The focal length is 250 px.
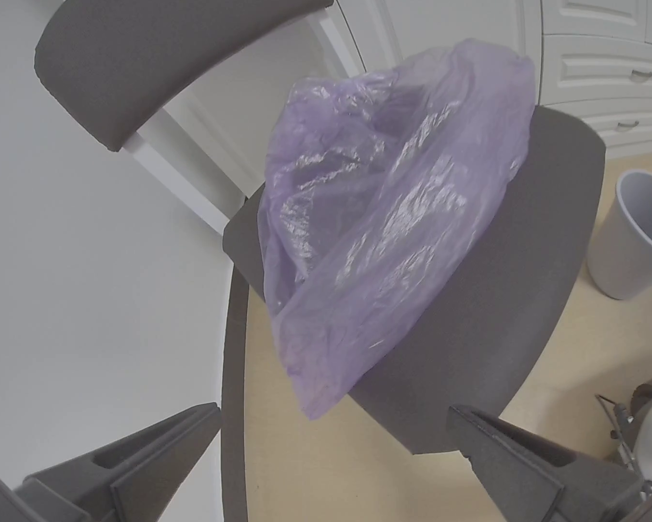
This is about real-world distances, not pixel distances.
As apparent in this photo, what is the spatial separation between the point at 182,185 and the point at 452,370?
1.166ft

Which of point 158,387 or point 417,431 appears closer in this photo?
point 417,431

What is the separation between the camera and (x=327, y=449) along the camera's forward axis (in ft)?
1.671

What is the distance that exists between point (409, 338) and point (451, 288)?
0.047m

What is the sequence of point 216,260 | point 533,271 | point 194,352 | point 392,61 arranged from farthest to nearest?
point 216,260
point 194,352
point 392,61
point 533,271

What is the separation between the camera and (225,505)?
0.444m

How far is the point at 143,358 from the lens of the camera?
479 millimetres

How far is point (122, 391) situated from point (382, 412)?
0.551 metres

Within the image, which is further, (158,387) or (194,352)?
(194,352)

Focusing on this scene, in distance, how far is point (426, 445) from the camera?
127 mm

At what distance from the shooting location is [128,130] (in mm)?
218

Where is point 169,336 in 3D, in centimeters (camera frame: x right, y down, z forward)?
(-40.9, 18.7, 56.7)

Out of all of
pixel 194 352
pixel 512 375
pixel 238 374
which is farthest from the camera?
pixel 238 374

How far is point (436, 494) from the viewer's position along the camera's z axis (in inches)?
14.23

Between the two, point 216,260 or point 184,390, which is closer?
point 184,390

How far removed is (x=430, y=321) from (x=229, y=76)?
53.7 centimetres

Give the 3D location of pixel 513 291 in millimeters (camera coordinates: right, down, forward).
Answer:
(127, 18, 143)

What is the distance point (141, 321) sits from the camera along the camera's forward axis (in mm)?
509

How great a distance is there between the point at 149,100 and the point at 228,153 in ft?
1.108

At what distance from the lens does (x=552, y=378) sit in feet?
1.249

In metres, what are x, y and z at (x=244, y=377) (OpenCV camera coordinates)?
(-0.262, 0.366, 0.722)

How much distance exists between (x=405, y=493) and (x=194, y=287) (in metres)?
0.775

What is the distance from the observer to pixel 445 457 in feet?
1.310
